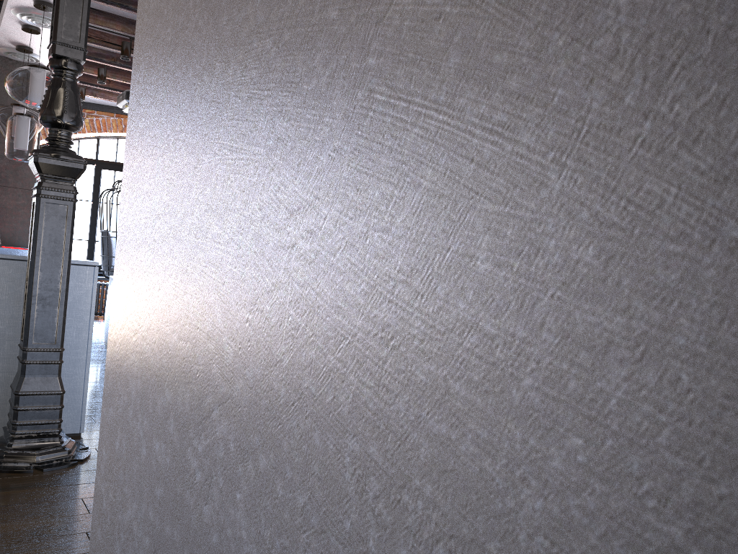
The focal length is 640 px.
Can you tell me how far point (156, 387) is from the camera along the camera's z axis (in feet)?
2.75

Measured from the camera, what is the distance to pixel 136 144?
1021mm

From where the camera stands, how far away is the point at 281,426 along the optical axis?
0.54m

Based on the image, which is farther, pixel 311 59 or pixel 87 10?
pixel 87 10

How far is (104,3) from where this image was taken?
4464mm

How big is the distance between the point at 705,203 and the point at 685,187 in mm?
12

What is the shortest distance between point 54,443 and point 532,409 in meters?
2.81

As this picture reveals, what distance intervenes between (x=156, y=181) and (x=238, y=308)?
37 cm

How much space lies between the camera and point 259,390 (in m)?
0.58

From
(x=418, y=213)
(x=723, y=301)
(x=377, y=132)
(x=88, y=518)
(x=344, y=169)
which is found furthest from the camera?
(x=88, y=518)

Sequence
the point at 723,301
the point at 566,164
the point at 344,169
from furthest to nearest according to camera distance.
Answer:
the point at 344,169 → the point at 566,164 → the point at 723,301

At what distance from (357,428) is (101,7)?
5.34m

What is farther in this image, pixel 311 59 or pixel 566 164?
pixel 311 59

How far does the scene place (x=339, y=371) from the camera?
1.53 ft

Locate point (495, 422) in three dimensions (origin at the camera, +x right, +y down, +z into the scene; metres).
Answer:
(0.07, 0.07, 0.34)

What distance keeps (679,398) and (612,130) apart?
121 millimetres

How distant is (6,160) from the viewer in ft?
17.7

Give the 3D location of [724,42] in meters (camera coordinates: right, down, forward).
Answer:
(0.14, -0.09, 0.25)

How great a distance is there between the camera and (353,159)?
18.6 inches

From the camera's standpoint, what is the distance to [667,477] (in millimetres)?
257

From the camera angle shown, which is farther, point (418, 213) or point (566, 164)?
point (418, 213)

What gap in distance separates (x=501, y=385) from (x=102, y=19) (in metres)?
5.48

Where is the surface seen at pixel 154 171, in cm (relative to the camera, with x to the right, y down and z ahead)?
(-31, -16, 92)
